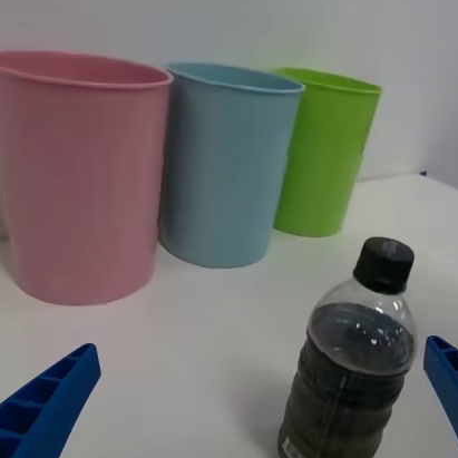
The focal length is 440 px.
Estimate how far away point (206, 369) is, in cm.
39.7
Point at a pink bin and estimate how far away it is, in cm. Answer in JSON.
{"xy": [81, 178], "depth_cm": 38.7}
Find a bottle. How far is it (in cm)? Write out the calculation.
Position in the image: (349, 372)
Opposite edges: (299, 352), (404, 380)
Span in the image = sqrt((404 - 299)^2 + (380 - 352)^2) = 109 px
True span ≈ 6.7 cm
Distance = focal length * true span / span in the image = 440 * 6.7 / 109 = 27.0 cm
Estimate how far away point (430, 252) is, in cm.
68.9
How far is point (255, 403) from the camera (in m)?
0.368
